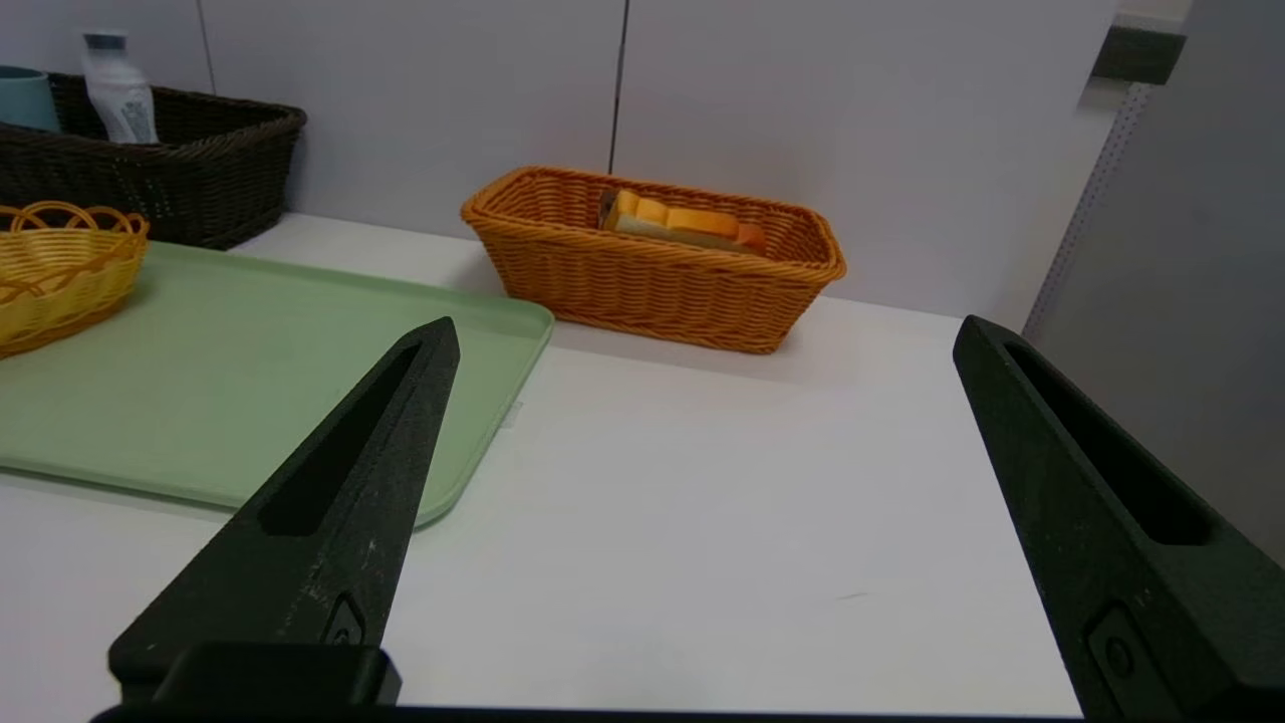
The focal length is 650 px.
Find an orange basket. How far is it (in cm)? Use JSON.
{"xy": [635, 284], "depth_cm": 49.5}
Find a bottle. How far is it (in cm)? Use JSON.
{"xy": [117, 86], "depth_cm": 52.8}
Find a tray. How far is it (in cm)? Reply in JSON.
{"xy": [167, 403], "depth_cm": 36.6}
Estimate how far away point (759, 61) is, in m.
0.58
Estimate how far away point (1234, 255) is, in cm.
69.5
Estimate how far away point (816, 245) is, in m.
0.56
